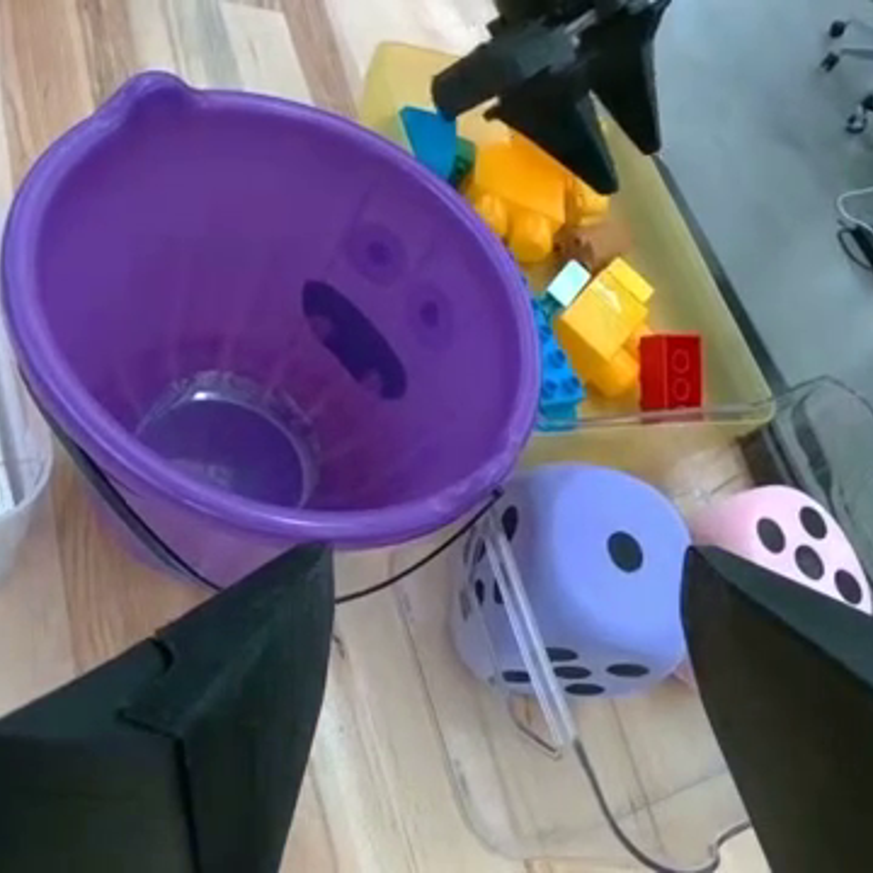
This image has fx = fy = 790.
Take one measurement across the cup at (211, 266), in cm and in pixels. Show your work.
True size ≈ 16.1 cm
Edges: (86, 120), (438, 530)
Size in the image = √((438 − 86)² + (530 − 120)²) = 540 px
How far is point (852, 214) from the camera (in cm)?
280.3
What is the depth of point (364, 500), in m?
0.327
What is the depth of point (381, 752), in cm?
32.1
